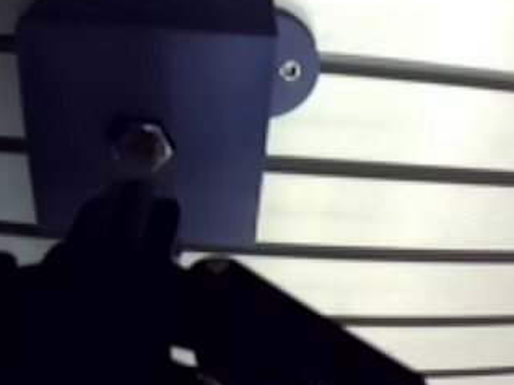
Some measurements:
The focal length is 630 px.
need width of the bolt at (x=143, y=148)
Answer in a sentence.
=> The real width of the bolt at (x=143, y=148) is roughly 0.7 inches.
